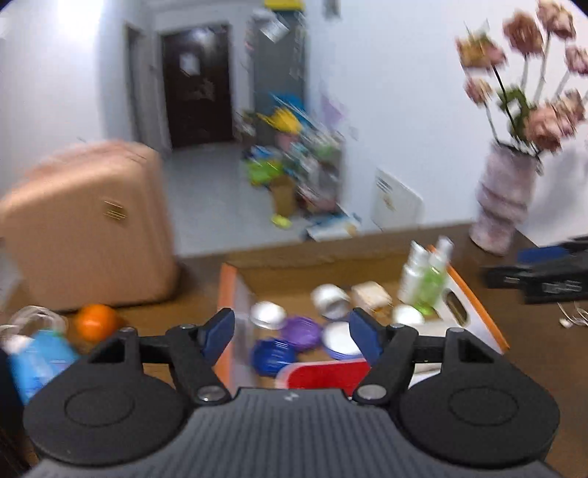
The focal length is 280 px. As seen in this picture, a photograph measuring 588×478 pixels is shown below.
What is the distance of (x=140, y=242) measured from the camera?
0.334 metres

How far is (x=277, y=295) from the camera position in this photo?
421mm

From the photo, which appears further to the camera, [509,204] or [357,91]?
[357,91]

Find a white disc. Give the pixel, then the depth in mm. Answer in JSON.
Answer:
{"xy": [339, 339], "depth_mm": 345}

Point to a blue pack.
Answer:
(37, 359)

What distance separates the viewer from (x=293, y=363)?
30.3cm

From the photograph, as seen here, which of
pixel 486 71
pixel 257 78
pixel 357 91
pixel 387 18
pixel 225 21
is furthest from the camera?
pixel 225 21

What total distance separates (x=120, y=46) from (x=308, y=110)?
88.31 inches

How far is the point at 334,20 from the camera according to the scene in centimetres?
149.2

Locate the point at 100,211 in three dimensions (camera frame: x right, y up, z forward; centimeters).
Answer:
(-25.1, 4.4, 29.2)

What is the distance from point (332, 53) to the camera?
1696mm

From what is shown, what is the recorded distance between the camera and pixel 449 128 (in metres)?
0.847

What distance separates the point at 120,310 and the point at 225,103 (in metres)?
4.285

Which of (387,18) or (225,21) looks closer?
(387,18)

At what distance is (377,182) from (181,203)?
6.079 feet

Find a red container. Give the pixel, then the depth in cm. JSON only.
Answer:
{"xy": [326, 373], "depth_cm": 28.4}

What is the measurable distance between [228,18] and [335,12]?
2739 millimetres

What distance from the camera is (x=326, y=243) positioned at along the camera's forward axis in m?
0.545

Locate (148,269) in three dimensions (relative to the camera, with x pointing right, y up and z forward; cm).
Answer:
(-21.0, -3.5, 35.9)

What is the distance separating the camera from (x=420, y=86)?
3.073 ft
